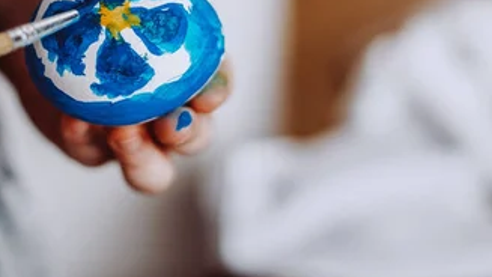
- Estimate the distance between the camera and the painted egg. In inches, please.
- around 12.6 inches
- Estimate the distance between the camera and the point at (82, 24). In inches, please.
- around 12.5 inches
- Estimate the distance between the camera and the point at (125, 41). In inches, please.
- around 12.6 inches
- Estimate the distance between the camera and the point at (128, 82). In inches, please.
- around 12.5 inches
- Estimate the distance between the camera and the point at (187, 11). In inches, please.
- around 12.9 inches
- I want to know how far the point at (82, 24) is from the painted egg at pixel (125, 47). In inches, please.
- around 0.6 inches
